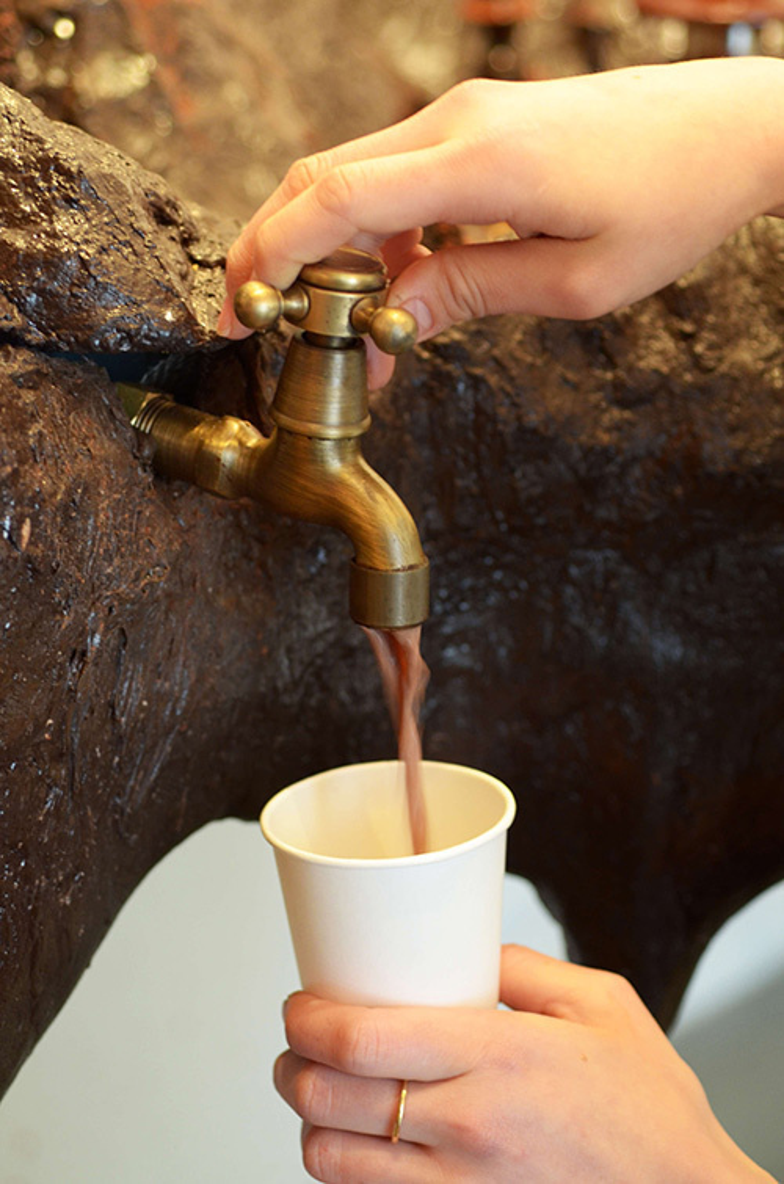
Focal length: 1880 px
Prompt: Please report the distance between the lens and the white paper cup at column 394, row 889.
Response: 517 mm

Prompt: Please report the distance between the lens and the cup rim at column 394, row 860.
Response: 510 mm

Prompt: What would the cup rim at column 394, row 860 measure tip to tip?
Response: 72 mm

